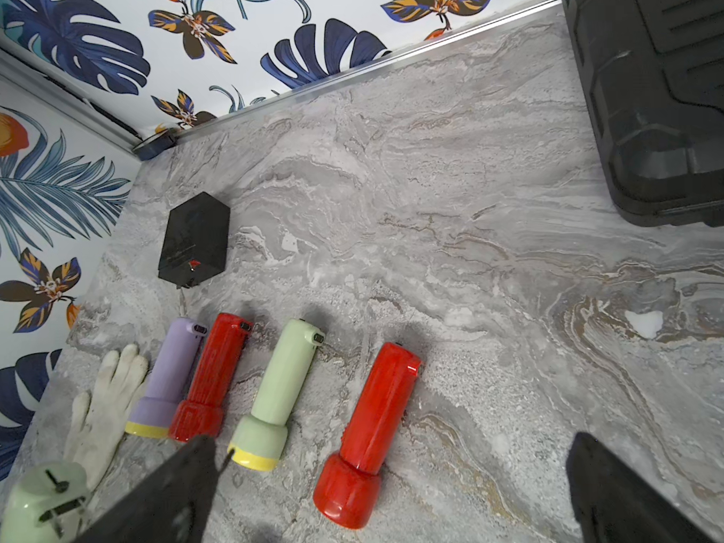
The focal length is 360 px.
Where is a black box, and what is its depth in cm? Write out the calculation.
Location: (194, 245)
Endpoints: (165, 233), (226, 246)
Apparent size = sqrt((226 - 165)^2 + (246 - 233)^2) = 62 px
Actual size ≈ 8.1 cm
Distance from the camera = focal length * actual size / apparent size = 360 * 8.1 / 62 = 47.0 cm
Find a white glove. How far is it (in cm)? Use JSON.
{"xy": [102, 414], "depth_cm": 47.4}
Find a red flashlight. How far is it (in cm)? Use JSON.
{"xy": [348, 488], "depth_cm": 25.7}
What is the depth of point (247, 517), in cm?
32.7
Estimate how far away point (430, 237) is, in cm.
34.8
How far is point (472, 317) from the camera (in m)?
0.300
